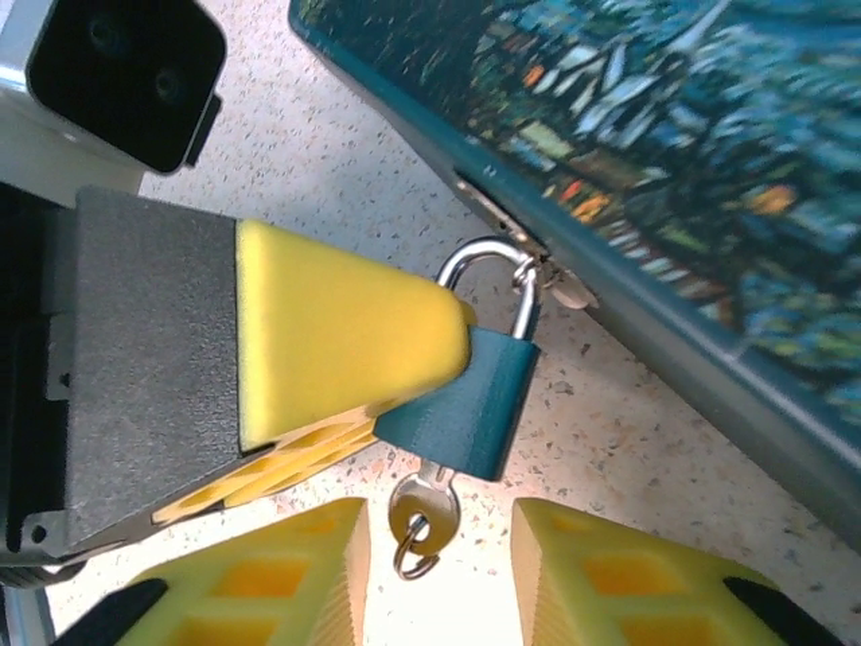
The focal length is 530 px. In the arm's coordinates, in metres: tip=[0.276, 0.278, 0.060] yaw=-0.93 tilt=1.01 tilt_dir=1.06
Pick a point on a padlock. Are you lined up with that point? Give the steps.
Padlock: pixel (464, 404)
Going straight down, the gripper lands at: (440, 524)
Gap right in the image ≈ 0.012 m
Gap up in the image ≈ 0.017 m
Image right, in the arm's axes = (cos(yaw), sin(yaw)) = (cos(-0.93), sin(-0.93)) = (0.598, -0.802)
Image up, in the arm's axes = (-sin(yaw), cos(yaw)) = (0.802, 0.598)
Move = gap right · image right + gap up · image up = 0.012 · (0.598, -0.802) + 0.017 · (0.802, 0.598) = (0.021, 0.001) m
Goal = tip + move = (0.276, 0.278) + (0.021, 0.001) = (0.297, 0.279) m
Distance to move = √(0.021² + 0.001²) = 0.021 m
Lined up (within 0.02 m)? 0.021 ≥ 0.02, so no
